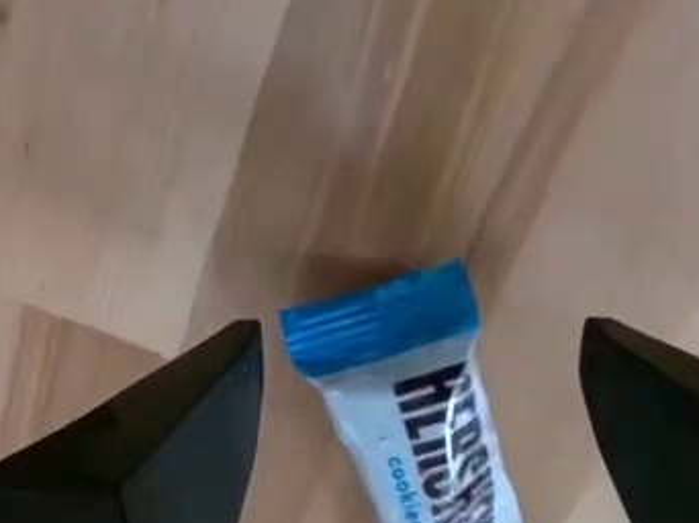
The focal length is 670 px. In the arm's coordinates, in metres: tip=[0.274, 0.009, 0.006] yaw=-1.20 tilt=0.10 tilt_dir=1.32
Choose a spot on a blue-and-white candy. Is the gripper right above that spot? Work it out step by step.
Blue-and-white candy: at (415, 421)
Spot straight below the gripper: (432, 327)
Error right in the picture ~ -0.002 m
Error up in the picture ~ -0.016 m
Picture right, in the arm's axes = (cos(yaw), sin(yaw)) = (cos(-1.20), sin(-1.20)) = (0.362, -0.932)
Picture up, in the arm's axes = (-sin(yaw), cos(yaw)) = (0.932, 0.362)
Move = error right * picture right + error up * picture up = -0.002 * (0.362, -0.932) + (-0.016) * (0.932, 0.362) = (-0.016, -0.004) m
Goal = tip + move = (0.274, 0.009) + (-0.016, -0.004) = (0.258, 0.005) m
Length of the move = sqrt((-0.016)**2 + (-0.004)**2) = 0.016 m
Lined up (within 0.02 m)? 0.016 < 0.02, so yes
